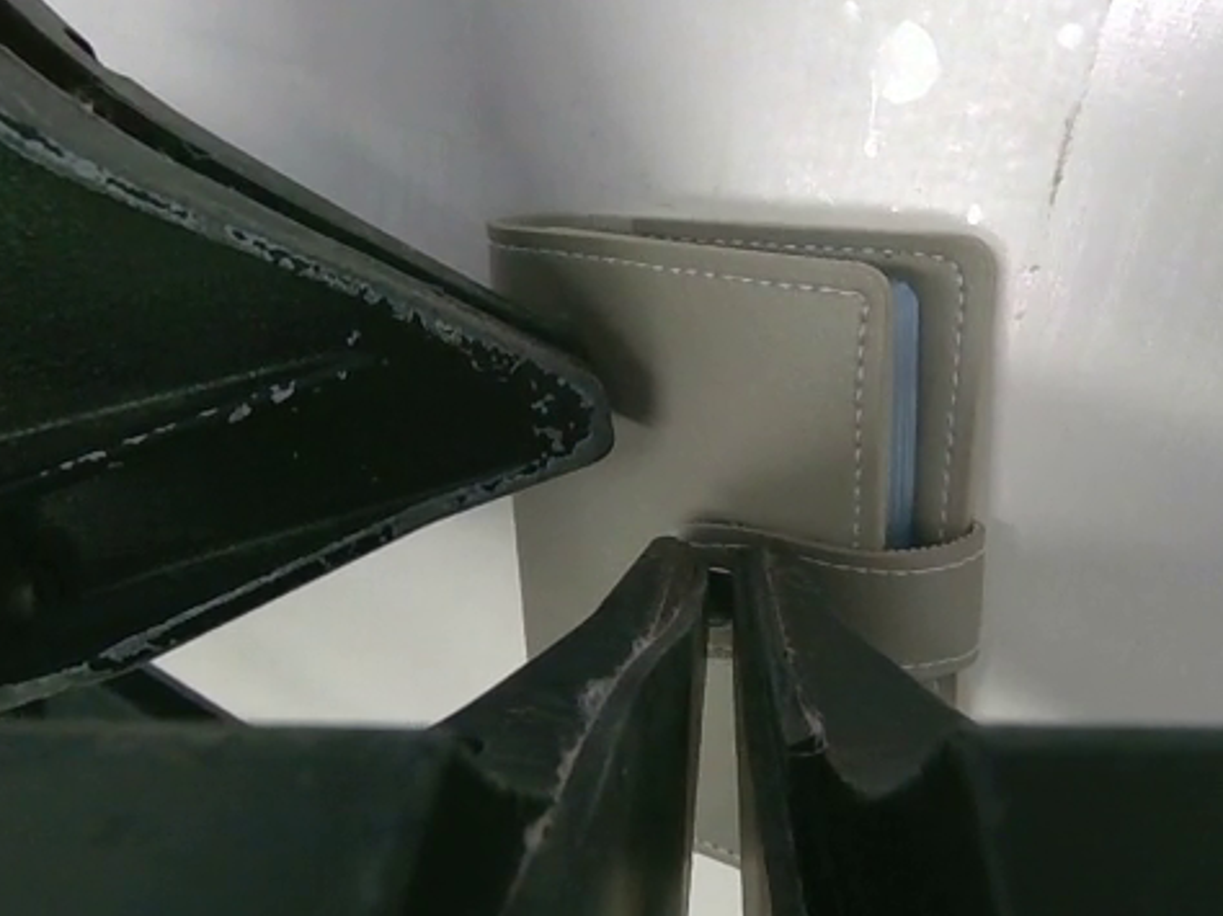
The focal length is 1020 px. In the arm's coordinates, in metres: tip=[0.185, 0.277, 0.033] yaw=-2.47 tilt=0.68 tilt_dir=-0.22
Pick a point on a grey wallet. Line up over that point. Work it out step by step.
Grey wallet: at (790, 370)
Going straight down, the gripper lands at: (786, 501)
Gap right in the image ~ 0.008 m
Gap up in the image ~ 0.028 m
Image right, in the arm's axes = (cos(yaw), sin(yaw)) = (cos(-2.47), sin(-2.47)) = (-0.783, -0.622)
Image up, in the arm's axes = (-sin(yaw), cos(yaw)) = (0.622, -0.783)
Move = gap right * image right + gap up * image up = 0.008 * (-0.783, -0.622) + 0.028 * (0.622, -0.783) = (0.011, -0.027) m
New position = tip + move = (0.185, 0.277) + (0.011, -0.027) = (0.196, 0.250) m
Length of the move = sqrt(0.011**2 + (-0.027)**2) = 0.029 m
Lined up before moving (within 0.02 m)? 0.029 >= 0.02, so no
